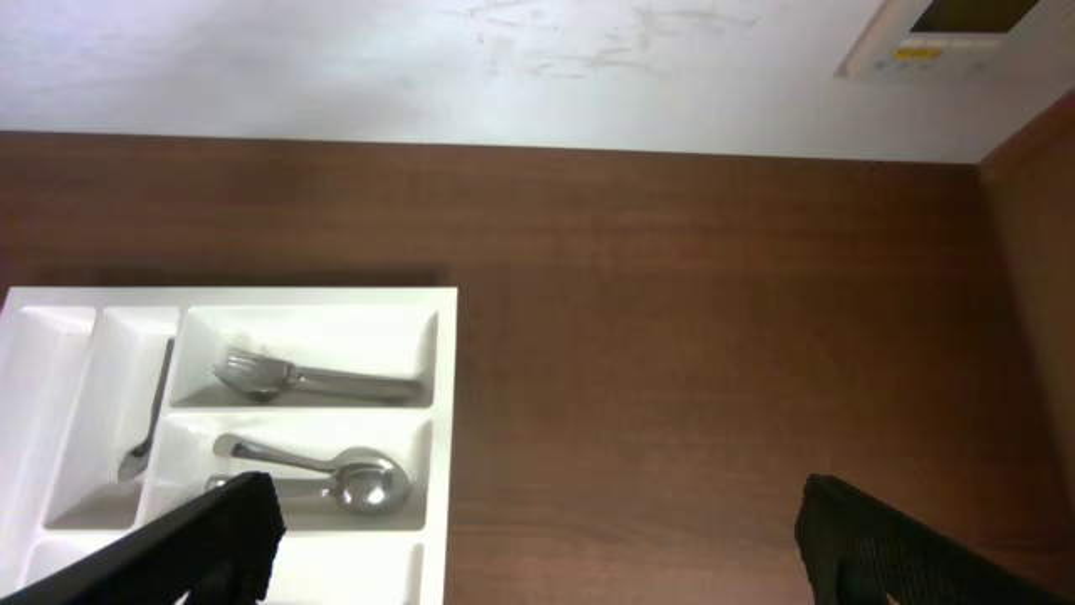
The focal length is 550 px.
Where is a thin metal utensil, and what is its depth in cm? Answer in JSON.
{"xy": [136, 459], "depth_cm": 51.2}
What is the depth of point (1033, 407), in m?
0.541
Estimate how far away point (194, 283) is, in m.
0.581
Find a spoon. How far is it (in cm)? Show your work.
Position in the image: (367, 484)
Edge pixels: (213, 446), (408, 492)
Size in pixels = √((408 − 213)² + (492 − 446)²) = 200 px
Actual size ≈ 19.3 cm
Depth = focal length × actual size / size in pixels = 550 × 19.3 / 200 = 53.1 cm
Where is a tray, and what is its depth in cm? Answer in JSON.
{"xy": [84, 335], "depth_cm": 55.6}
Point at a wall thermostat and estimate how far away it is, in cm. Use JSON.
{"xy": [943, 39], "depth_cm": 46.6}
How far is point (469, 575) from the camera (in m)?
0.482
